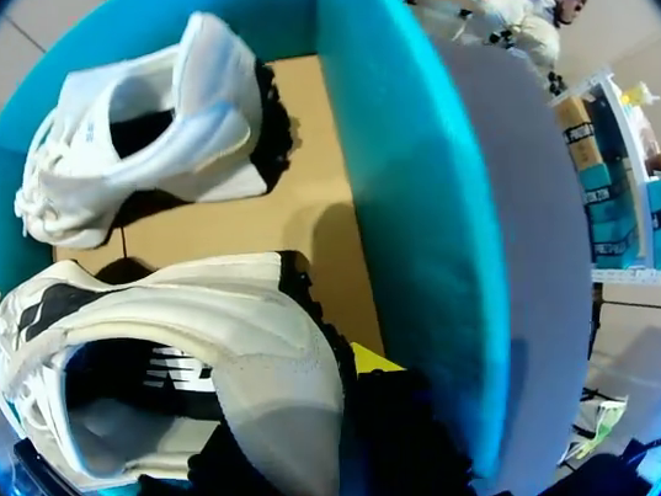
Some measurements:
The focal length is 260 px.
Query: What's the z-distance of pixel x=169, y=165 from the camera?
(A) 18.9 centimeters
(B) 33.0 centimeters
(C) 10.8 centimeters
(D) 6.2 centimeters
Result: C
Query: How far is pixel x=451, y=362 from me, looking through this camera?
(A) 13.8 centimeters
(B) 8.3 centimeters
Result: B
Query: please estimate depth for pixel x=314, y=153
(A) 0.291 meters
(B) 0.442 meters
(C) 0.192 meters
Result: C
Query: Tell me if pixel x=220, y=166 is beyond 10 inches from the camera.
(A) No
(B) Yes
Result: A
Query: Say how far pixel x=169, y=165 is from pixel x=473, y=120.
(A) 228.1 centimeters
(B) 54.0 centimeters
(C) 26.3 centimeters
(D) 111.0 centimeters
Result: C
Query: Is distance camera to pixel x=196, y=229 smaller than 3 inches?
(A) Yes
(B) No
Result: B
